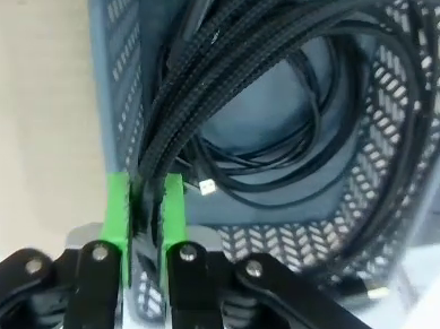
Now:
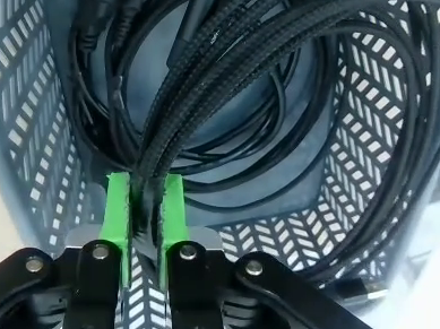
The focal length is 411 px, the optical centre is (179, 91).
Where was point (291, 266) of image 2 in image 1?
[301, 267]
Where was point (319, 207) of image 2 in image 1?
[335, 219]
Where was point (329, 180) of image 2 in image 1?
[347, 197]
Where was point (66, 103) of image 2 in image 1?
[143, 106]
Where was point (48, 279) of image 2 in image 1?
on the gripper
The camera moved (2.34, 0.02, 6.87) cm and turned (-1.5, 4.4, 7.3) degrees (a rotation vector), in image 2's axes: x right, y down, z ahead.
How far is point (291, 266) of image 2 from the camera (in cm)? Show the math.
Same point in image 1: (301, 267)
Lens distortion: too large to triangulate
Depth ≈ 31.4 cm
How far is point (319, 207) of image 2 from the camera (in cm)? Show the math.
Same point in image 1: (335, 219)
Lens distortion: too large to triangulate
Depth ≈ 35.3 cm
